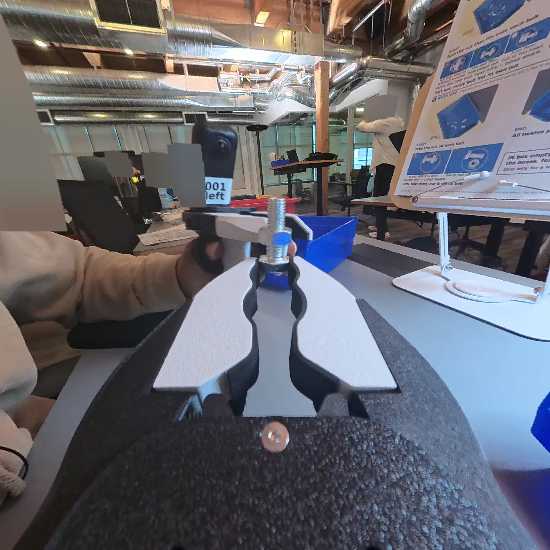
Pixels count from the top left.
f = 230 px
Could you estimate how far the instruction board near <476, 104> is from the camera? (Unit: cm)
Answer: 34.0 cm
Range to the nut near <275, 238>? (Unit: cm)
Answer: 11.7 cm
Tell me the distance from the camera to point <88, 200>. (Unit: cm)
Answer: 104.7 cm
Order point <147, 322> and the bolt near <276, 214> by distance to the camera: which is closest?
Answer: the bolt near <276, 214>
Say which is nearer to the lens: point <123, 292> or point <381, 373>.
Answer: point <381, 373>
